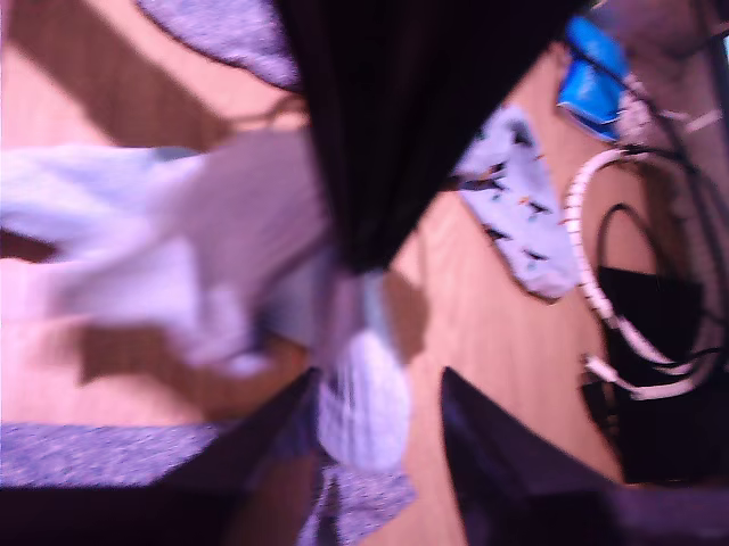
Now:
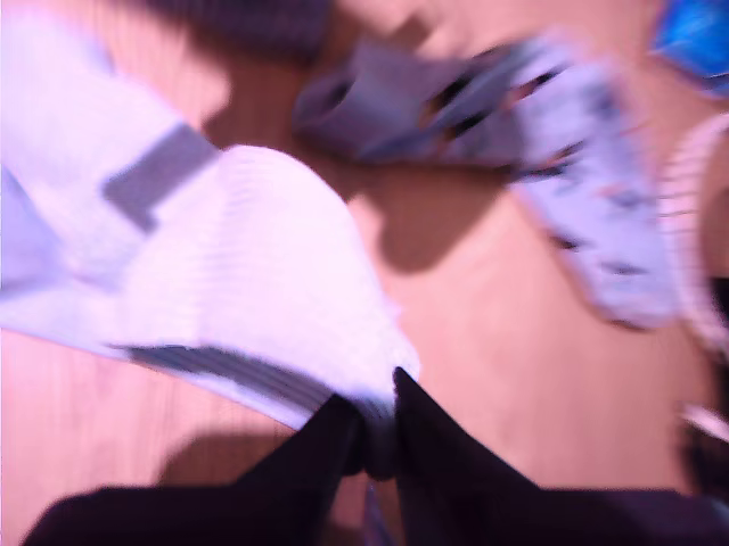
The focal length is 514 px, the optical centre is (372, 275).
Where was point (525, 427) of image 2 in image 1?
[470, 363]
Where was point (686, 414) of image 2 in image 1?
[586, 363]
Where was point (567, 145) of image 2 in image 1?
[496, 163]
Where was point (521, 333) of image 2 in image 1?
[466, 297]
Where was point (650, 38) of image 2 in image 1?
[560, 93]
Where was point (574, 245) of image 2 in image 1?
[503, 235]
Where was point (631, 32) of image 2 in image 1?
[544, 89]
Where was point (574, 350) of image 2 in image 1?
[504, 312]
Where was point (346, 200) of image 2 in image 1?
hidden
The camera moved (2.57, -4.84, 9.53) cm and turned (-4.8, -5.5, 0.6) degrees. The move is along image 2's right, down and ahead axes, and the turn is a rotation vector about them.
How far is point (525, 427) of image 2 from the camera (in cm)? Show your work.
Same point in image 1: (470, 363)
Lens distortion: small
Corrected for the turn = (470, 363) rotated by (4.8, 5.5, -0.6) degrees = (522, 319)
Disparity in y = 319 - 427 = -108 px
Pixels from centre = 319 - 275 = 44 px
Depth = (focal length * move down - pixels from centre * move ahead) / disparity = (514 * (-4.84) - 44 * 9.53) / (-108) = (-2487.76 - 419.32) / (-108) = -2907.08 / (-108) = 26.9 cm
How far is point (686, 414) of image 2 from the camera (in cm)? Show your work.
Same point in image 1: (586, 363)
Lens distortion: small
Corrected for the turn = (586, 363) rotated by (4.8, 5.5, -0.6) degrees = (645, 320)
Disparity in y = 320 - 414 = -94 px
Pixels from centre = 320 - 275 = 45 px
Depth = (focal length * move down - pixels from centre * move ahead) / disparity = (514 * (-4.84) - 45 * 9.53) / (-94) = (-2487.76 - 428.85) / (-94) = -2916.61 / (-94) = 31.0 cm
